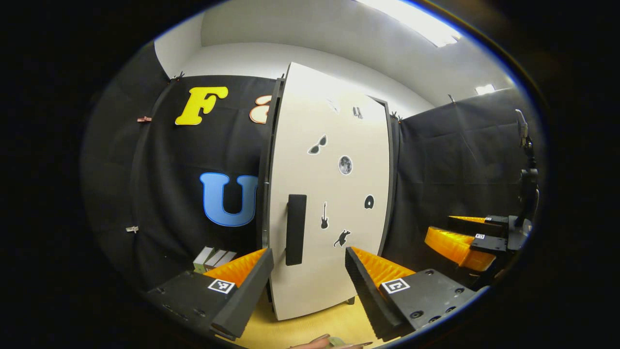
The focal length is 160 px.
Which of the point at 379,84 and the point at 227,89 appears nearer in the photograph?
the point at 227,89

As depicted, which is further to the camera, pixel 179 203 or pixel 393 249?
pixel 393 249

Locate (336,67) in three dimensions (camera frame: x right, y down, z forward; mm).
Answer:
(257, -1132, 1067)

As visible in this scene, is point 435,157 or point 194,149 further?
point 435,157

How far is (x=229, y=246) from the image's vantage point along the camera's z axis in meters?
0.712

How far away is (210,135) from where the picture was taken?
70.5 cm

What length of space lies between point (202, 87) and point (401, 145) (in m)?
1.557

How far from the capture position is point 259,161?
821 mm

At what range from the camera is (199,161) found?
2.221 ft

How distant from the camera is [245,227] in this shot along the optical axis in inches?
30.12

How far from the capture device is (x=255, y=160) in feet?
2.663

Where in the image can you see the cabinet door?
(330, 194)

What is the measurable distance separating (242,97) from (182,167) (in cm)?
59.3

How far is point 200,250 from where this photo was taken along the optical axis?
63.2cm

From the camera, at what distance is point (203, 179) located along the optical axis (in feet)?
2.251

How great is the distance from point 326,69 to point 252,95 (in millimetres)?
734

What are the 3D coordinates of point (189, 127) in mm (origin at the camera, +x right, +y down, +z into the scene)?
(-679, -319, 643)

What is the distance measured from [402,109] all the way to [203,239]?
2.089 meters
